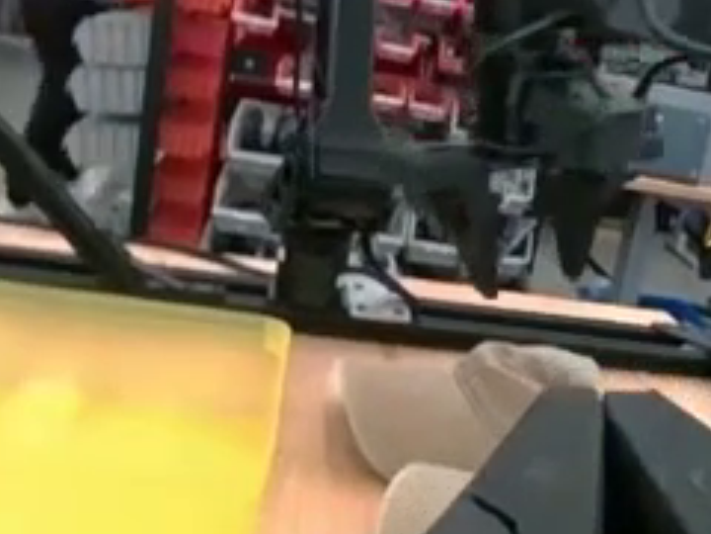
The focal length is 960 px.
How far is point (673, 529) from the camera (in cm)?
7.0
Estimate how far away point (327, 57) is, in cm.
72.3
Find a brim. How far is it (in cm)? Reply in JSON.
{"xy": [401, 399], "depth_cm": 59.2}
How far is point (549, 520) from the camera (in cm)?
6.8
